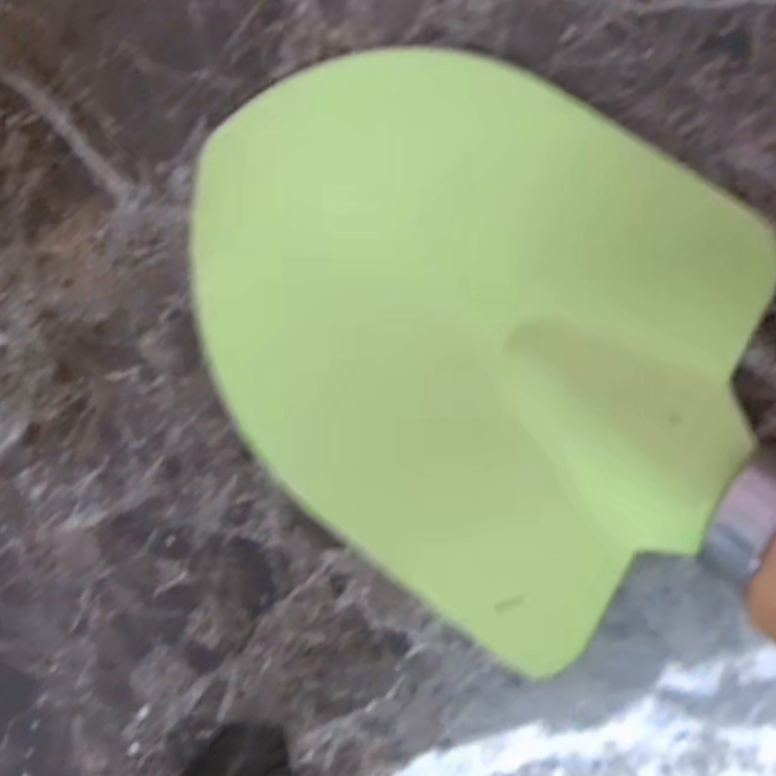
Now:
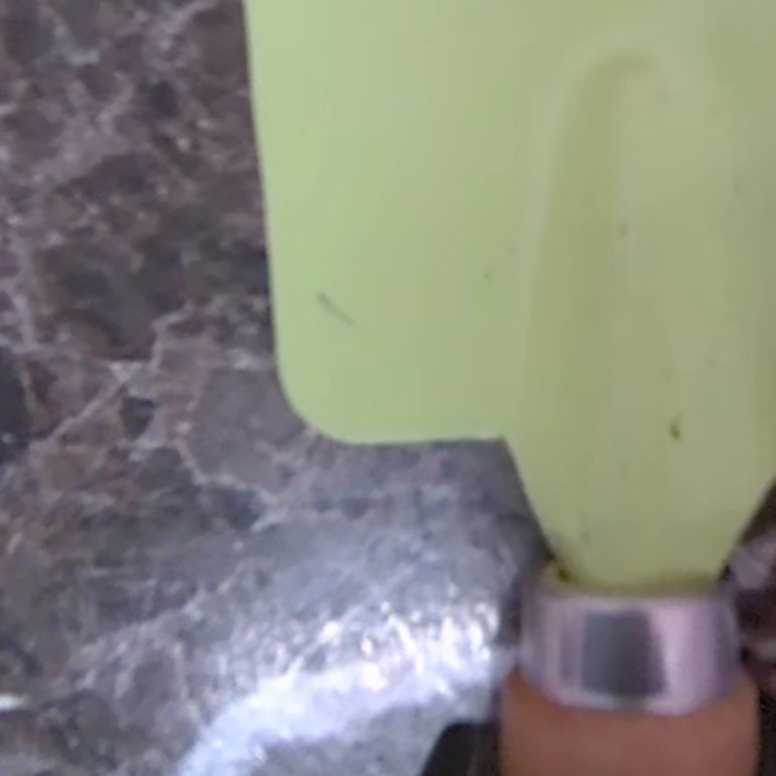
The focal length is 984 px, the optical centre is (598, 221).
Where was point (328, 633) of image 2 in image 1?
[452, 724]
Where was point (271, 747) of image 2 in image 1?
out of view
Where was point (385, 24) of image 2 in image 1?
[470, 357]
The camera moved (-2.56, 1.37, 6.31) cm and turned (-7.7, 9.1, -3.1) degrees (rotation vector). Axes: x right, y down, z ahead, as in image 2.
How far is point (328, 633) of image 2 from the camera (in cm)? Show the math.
In image 1: (452, 724)
Lens distortion: small, but non-square pixels can throw off triangulation
Depth: about 10.4 cm
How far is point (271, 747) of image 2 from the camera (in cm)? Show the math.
In image 1: out of view, so can't triangulate
Depth: about 10.7 cm
